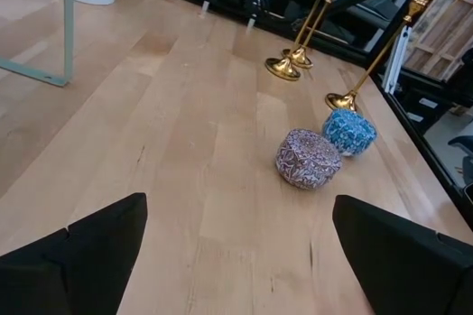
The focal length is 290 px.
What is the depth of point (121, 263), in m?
0.086
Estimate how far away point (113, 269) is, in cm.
8.1
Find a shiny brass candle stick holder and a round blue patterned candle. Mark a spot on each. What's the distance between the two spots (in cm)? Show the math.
Shiny brass candle stick holder: pixel (338, 101), depth: about 49.0 cm
Round blue patterned candle: pixel (348, 130), depth: about 36.6 cm
Offset in the image plane: about 7.2 cm
Depth offset = 49.0 - 36.6 = 12.4 cm
Straight-line distance = sqrt(offset in the image plane^2 + depth offset^2) = sqrt(7.2^2 + 12.4^2) = 14.3 cm
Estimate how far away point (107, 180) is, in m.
0.241
